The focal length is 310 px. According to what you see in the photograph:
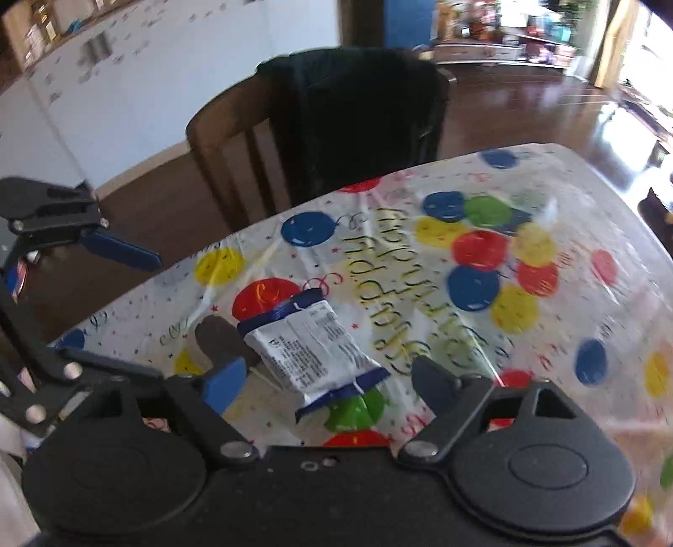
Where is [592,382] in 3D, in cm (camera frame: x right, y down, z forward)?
(21.2, 7.7, 17.8)

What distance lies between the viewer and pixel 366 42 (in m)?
1.623

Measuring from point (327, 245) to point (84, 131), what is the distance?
1.760m

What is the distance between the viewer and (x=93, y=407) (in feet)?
0.200

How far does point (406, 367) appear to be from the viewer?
201 millimetres

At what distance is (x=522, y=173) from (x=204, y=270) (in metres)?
0.348

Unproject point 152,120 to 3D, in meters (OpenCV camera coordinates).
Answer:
(-0.967, -0.902, 1.322)

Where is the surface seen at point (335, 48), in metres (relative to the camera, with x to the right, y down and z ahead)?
(0.008, -0.378, 0.390)

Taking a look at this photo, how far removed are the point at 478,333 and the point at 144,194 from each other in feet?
5.718

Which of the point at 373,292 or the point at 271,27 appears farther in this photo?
the point at 271,27

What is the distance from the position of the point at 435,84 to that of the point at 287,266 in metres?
0.431

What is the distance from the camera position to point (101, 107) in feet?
3.575

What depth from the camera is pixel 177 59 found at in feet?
3.693

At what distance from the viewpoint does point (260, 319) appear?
0.204m

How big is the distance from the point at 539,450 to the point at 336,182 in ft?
1.732

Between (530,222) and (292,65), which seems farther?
(292,65)

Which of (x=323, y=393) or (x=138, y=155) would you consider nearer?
(x=323, y=393)

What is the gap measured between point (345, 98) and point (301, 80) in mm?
77

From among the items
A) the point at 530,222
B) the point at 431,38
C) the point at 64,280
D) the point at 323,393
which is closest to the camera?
the point at 323,393

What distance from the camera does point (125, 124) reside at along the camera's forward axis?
1.242 m

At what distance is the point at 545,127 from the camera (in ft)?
5.595

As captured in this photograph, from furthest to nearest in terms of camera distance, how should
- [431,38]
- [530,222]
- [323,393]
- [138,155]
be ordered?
[431,38]
[138,155]
[530,222]
[323,393]

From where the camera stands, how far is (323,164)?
498 mm
